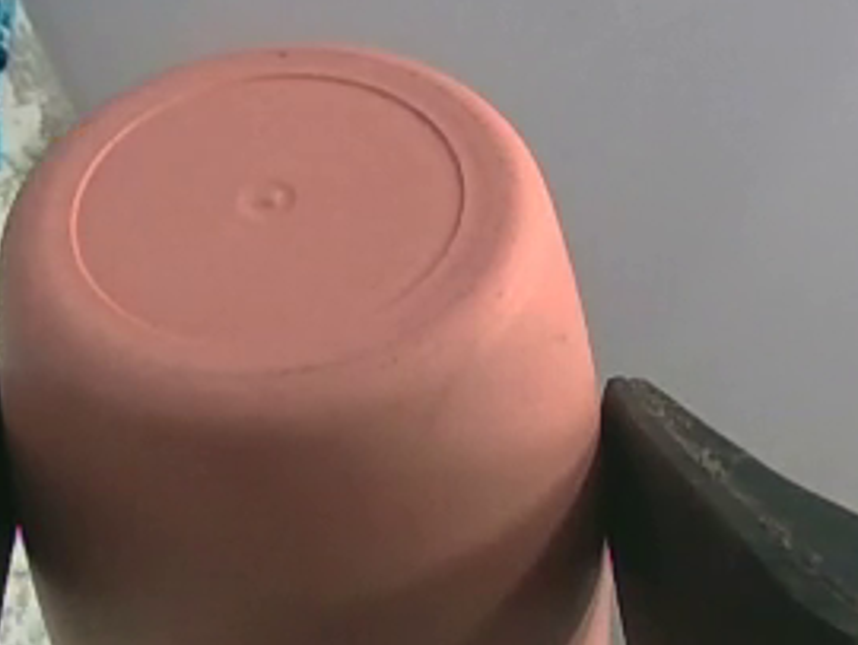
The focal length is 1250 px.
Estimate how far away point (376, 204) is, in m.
0.116
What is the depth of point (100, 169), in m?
0.124
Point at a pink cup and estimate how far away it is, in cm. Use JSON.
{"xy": [300, 389], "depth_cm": 10.2}
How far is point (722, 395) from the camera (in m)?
0.857
